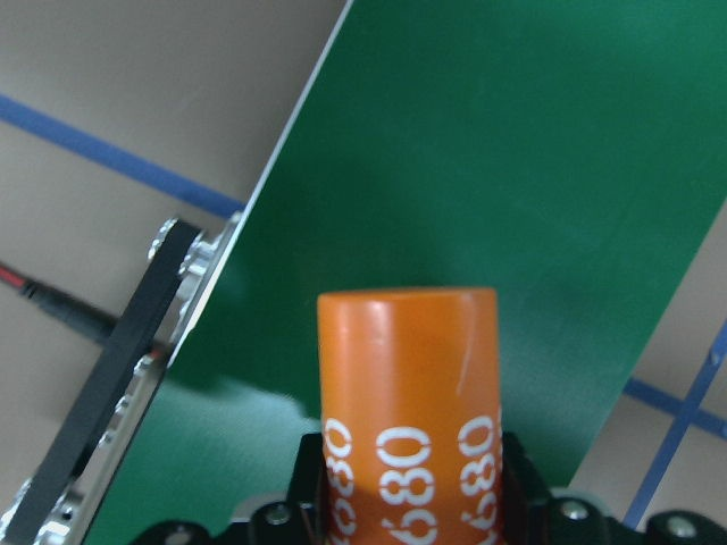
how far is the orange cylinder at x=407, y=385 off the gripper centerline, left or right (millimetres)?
3 millimeters left
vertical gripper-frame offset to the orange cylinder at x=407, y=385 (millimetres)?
38 millimeters up
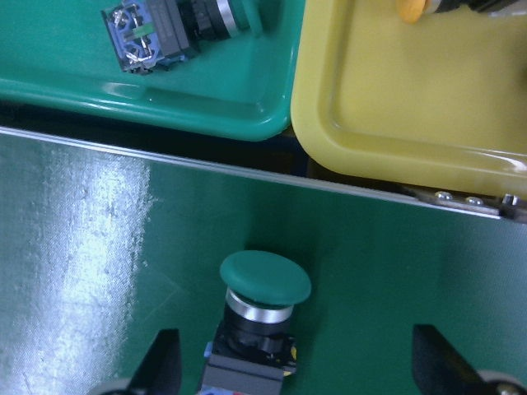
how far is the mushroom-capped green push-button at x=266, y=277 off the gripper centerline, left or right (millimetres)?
11 millimeters left
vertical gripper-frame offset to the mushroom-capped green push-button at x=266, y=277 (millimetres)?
23 millimeters up
